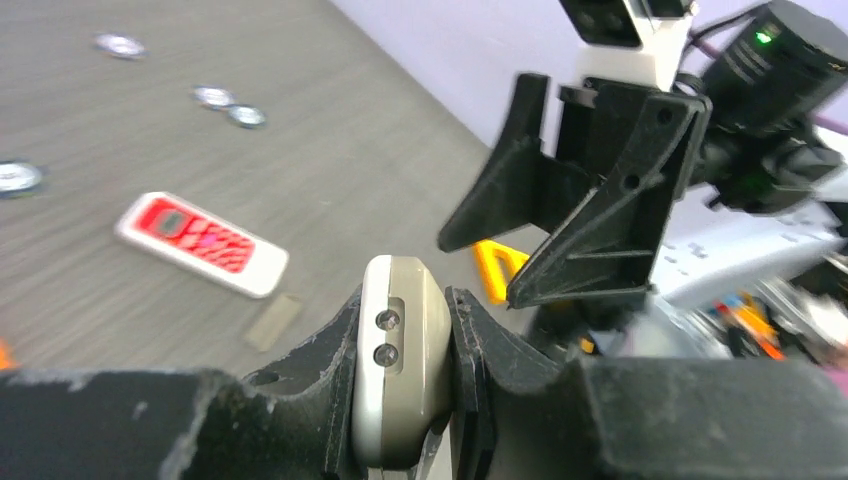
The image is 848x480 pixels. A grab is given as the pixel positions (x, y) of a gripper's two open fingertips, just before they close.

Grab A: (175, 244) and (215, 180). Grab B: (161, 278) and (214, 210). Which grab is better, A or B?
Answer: B

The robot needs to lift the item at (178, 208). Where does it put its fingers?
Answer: [[185, 288], [232, 220]]

